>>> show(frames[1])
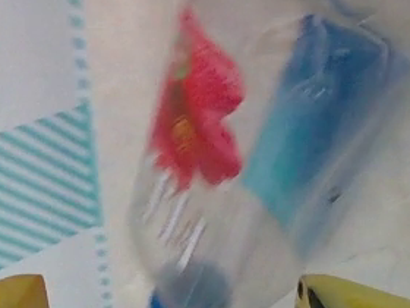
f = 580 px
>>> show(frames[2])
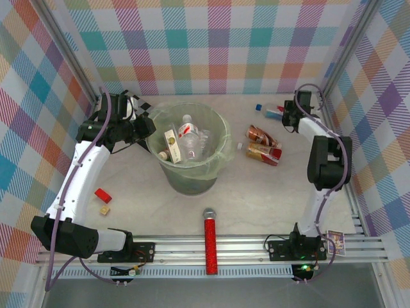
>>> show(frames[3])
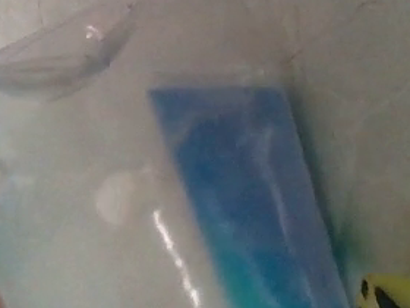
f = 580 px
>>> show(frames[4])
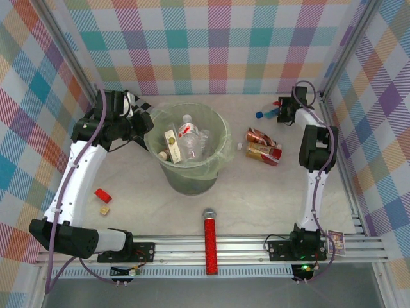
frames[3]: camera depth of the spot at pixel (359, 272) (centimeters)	10.7
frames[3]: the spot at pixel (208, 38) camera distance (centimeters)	10.2
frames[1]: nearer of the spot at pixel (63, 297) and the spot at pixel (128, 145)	spot at pixel (128, 145)
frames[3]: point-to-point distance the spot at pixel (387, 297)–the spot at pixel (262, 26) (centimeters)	4.4
